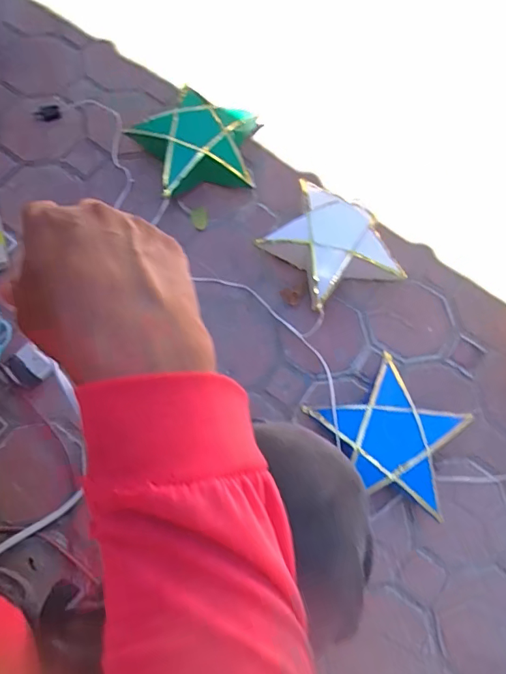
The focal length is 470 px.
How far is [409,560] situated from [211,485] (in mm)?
680

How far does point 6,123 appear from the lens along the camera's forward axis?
2.969 feet

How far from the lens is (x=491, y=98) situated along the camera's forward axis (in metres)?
1.211

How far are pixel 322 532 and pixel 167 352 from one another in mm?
130

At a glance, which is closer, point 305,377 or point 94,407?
point 94,407

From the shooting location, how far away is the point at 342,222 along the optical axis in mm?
806

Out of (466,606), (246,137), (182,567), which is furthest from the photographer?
(246,137)

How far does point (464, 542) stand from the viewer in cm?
75.1

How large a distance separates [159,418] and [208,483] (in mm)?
30

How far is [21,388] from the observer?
76.3 centimetres

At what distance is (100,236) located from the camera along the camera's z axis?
0.216m

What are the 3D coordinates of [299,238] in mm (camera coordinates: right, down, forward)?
(80, -170, 813)

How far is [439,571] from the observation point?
2.422 ft

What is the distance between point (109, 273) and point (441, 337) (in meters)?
0.728

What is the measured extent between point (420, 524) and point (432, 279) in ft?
1.486

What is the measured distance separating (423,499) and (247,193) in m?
0.615

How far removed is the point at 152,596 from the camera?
17.4 centimetres

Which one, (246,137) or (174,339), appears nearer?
(174,339)

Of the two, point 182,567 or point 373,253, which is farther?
point 373,253

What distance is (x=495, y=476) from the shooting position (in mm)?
752

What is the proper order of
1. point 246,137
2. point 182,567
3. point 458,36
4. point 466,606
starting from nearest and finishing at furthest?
point 182,567 < point 466,606 < point 246,137 < point 458,36

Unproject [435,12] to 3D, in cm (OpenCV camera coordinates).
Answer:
(40.4, -71.8, 104.5)

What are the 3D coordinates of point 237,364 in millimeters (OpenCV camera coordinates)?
(-28, 47, 818)
